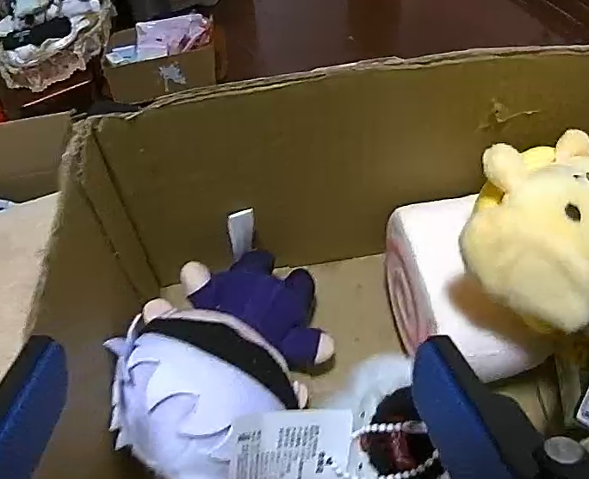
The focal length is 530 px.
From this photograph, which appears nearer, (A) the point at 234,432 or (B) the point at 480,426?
(B) the point at 480,426

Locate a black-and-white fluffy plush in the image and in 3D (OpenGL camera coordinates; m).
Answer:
[385, 405], at (0.032, -0.058, -0.179)

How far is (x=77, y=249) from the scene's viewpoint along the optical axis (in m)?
0.16

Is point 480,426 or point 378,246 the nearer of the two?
point 480,426

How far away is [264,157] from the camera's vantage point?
20.8 cm

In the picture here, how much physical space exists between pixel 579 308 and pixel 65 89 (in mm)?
1084

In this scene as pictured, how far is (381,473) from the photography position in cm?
17.5

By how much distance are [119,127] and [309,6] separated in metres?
1.42

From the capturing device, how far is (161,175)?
20.6 cm

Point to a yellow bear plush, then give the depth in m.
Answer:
(558, 233), 0.151 m

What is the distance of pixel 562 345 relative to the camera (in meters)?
0.19

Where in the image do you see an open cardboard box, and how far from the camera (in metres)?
(334, 148), 0.210 metres

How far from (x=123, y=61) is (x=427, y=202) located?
3.154ft

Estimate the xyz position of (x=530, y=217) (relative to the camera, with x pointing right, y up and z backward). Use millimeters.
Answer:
(73, 6, -153)

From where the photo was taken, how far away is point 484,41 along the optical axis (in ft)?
4.29

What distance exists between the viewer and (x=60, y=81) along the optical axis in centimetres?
99.7

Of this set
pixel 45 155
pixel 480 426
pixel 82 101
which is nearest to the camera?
pixel 480 426

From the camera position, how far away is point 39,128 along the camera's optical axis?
2.171 feet

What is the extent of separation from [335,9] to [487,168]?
1.42 meters

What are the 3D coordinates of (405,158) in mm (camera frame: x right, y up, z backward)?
(47, 34, -219)
